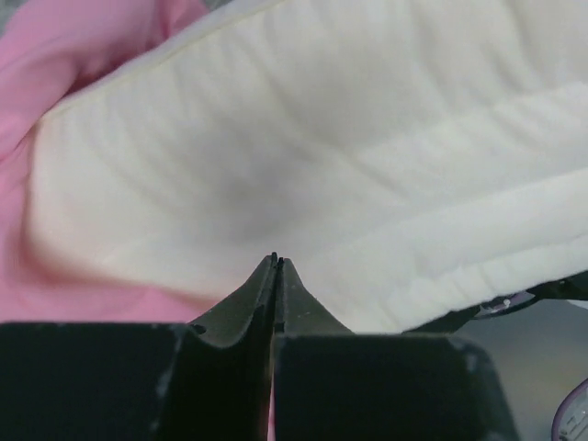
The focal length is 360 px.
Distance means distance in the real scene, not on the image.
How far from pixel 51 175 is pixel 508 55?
0.260 metres

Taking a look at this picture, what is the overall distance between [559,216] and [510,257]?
4.5cm

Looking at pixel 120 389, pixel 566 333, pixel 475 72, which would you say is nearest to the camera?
pixel 120 389

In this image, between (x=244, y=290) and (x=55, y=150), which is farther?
(x=55, y=150)

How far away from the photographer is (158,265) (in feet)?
0.794

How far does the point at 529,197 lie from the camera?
0.228 meters

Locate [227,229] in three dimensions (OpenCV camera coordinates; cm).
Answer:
(-4.3, 0.4, 23.7)

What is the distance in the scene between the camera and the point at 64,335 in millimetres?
33

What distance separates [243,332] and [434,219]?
0.196m

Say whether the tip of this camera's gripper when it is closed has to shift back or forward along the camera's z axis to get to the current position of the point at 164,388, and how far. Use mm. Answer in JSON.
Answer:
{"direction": "back", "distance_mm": 117}

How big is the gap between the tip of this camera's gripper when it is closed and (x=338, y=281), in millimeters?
123

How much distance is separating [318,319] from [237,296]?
1.05 inches

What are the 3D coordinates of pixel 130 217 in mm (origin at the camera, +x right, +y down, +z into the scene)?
(-104, -4, 229)

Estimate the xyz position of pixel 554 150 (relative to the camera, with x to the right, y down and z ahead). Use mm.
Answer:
(150, -42, 203)

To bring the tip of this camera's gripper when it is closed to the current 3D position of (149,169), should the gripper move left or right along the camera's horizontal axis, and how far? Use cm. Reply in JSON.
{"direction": "left", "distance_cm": 8.0}

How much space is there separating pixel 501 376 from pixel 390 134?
0.564 metres

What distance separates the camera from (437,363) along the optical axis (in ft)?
0.104

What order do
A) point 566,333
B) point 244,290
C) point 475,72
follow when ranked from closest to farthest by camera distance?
1. point 244,290
2. point 475,72
3. point 566,333

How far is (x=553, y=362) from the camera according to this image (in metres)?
0.642

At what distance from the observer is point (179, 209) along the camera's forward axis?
229mm

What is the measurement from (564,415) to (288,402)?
0.902 m

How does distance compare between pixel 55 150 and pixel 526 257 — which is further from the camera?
pixel 526 257

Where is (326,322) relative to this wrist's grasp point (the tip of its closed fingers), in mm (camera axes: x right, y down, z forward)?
(14, 5, -66)

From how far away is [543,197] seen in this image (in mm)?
226

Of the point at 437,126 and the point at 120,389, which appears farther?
the point at 437,126

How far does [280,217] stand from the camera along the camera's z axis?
0.235m

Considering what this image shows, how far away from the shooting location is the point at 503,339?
57.7cm
